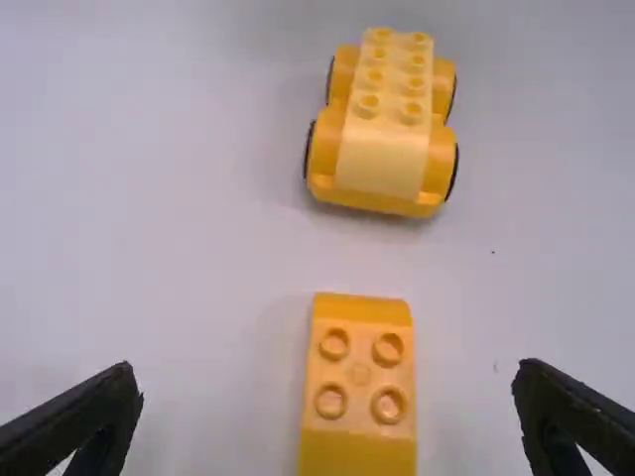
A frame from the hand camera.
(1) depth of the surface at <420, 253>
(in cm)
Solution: 16.1 cm
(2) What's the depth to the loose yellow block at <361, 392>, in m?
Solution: 0.111 m
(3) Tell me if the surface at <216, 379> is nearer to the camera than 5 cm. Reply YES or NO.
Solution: NO
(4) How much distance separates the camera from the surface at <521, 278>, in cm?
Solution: 15.7 cm
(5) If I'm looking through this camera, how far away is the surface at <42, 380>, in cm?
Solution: 12.8 cm
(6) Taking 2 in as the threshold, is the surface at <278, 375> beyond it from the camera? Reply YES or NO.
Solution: YES
